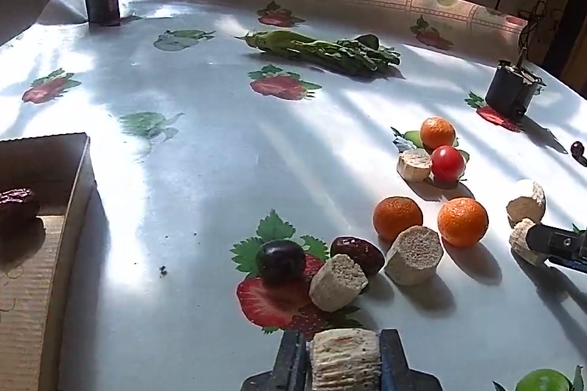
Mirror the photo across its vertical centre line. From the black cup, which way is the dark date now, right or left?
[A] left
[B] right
[B]
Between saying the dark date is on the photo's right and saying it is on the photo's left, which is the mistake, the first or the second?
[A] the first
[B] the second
[A]
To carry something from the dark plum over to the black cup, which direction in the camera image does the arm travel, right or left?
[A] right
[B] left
[A]
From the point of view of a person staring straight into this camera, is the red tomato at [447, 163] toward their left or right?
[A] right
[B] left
[B]
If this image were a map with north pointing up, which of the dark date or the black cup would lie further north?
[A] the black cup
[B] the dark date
[A]
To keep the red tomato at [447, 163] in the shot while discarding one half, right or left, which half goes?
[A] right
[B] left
[B]
